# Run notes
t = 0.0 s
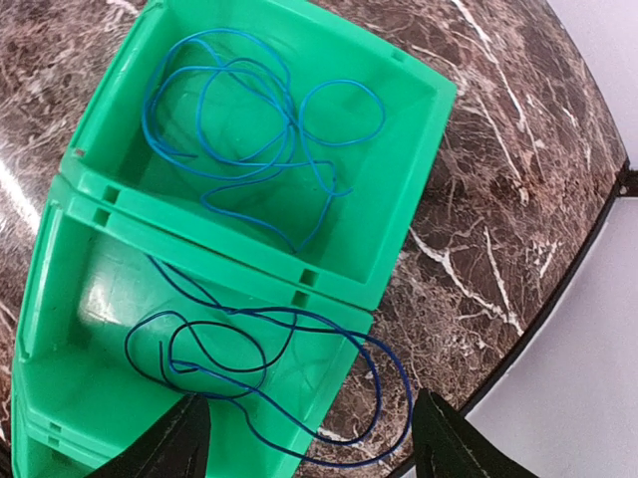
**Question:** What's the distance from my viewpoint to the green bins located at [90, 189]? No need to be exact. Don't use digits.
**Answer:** one hundred eighteen millimetres

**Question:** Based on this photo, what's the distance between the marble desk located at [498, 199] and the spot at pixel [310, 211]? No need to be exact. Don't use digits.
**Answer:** one hundred sixty-one millimetres

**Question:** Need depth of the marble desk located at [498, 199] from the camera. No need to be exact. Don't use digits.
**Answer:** two hundred fifty-three millimetres

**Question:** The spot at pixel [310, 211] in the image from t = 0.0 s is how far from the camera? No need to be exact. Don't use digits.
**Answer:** two hundred sixteen millimetres

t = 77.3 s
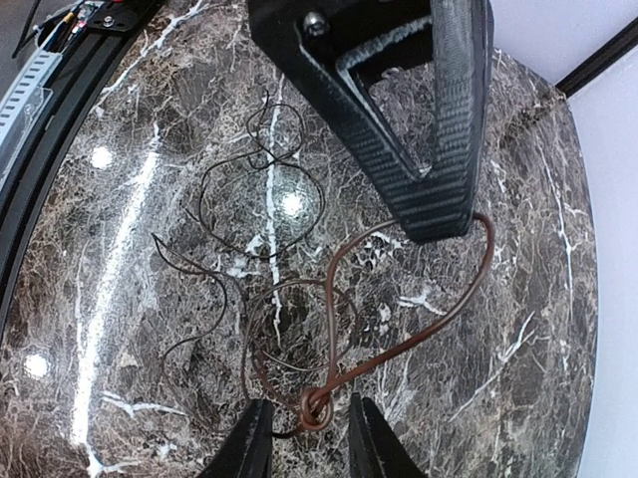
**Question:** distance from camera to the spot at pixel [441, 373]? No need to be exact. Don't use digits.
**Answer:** two hundred ninety-five millimetres

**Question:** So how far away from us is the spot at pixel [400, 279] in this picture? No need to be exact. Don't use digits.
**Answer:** three hundred eleven millimetres

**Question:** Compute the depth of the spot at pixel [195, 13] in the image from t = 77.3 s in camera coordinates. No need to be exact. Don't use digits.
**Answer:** three hundred forty-two millimetres

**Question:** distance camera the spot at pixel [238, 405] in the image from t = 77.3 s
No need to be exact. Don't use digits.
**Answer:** two hundred forty-eight millimetres

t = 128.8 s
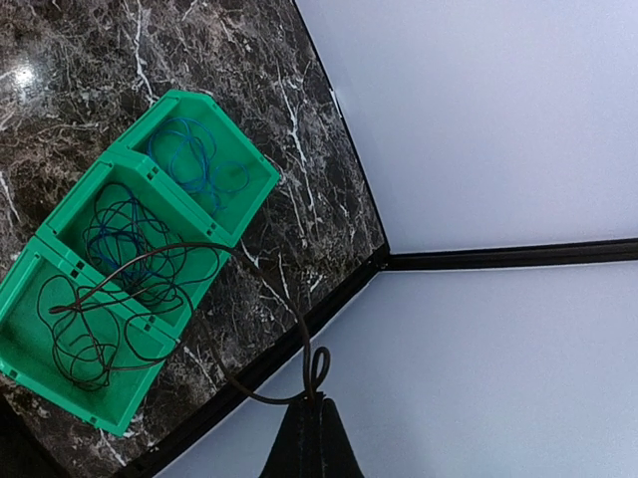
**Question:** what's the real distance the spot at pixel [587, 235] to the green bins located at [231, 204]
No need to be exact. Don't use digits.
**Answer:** six hundred three millimetres

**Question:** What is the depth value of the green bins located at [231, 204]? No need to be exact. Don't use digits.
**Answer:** four hundred thirty-four millimetres

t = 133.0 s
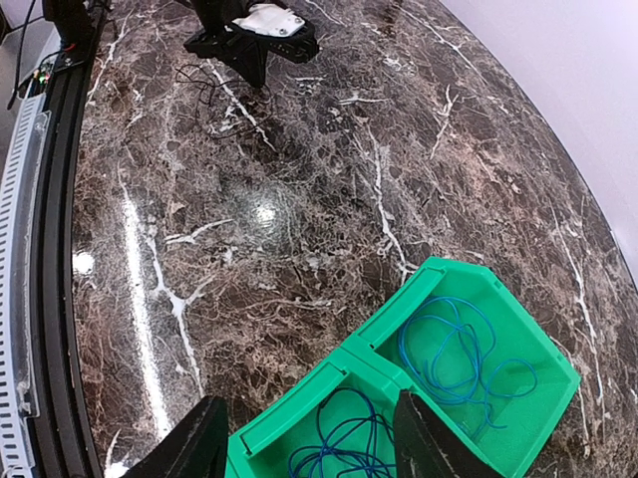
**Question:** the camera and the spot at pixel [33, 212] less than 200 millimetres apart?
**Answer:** no

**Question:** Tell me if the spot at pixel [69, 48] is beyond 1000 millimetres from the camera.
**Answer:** no

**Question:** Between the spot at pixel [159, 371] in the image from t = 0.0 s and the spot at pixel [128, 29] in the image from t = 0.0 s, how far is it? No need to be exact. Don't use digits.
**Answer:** two hundred thirty-six millimetres

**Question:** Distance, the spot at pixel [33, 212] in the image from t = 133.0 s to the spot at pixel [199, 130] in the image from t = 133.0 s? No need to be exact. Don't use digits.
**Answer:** two hundred twenty-eight millimetres

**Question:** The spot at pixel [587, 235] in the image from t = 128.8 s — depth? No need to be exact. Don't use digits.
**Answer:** four hundred seventy-four millimetres

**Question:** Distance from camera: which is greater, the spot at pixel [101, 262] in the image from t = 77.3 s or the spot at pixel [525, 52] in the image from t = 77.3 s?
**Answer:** the spot at pixel [525, 52] in the image from t = 77.3 s

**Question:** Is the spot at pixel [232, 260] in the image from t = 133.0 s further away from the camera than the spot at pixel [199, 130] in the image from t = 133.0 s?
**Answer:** no

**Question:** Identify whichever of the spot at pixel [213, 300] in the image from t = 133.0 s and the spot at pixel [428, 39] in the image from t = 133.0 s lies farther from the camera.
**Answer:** the spot at pixel [428, 39] in the image from t = 133.0 s

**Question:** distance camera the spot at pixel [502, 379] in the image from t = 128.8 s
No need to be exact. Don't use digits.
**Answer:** three hundred fifty-four millimetres

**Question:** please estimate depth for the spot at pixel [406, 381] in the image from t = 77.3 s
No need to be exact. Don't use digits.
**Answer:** two hundred eighty-five millimetres

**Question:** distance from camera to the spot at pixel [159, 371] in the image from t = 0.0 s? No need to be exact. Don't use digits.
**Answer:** two hundred three millimetres

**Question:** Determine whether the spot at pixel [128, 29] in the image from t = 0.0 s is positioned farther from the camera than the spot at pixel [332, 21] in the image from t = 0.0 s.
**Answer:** yes

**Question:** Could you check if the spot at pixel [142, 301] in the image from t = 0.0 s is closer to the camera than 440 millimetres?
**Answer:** yes

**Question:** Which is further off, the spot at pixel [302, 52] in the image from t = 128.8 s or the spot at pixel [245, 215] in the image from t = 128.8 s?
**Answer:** the spot at pixel [302, 52] in the image from t = 128.8 s

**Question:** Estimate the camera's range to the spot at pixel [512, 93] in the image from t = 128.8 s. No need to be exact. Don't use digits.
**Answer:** four hundred sixty-six millimetres

